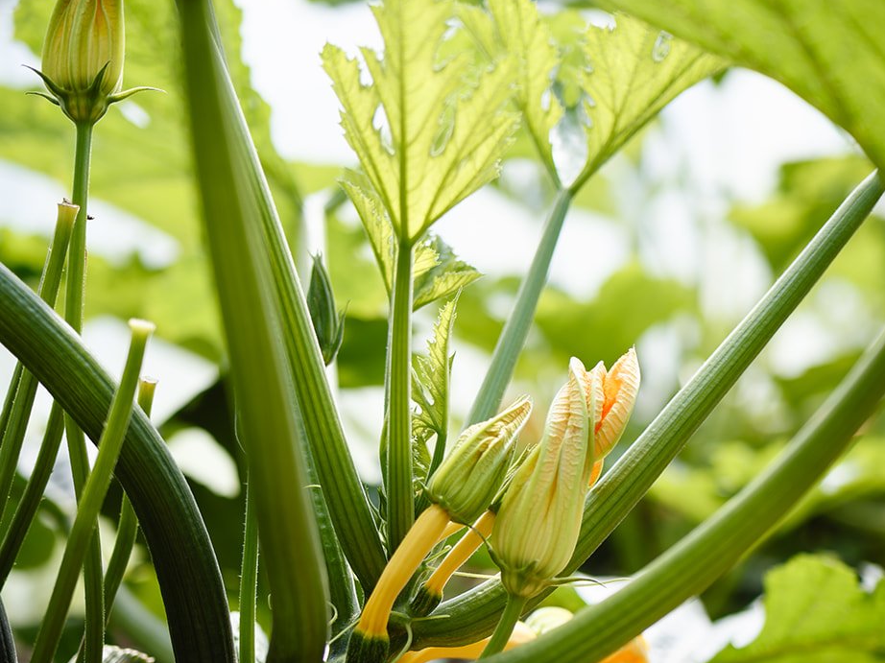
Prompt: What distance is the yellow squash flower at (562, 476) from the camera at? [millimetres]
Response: 727mm

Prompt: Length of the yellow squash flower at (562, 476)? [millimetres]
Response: 110mm

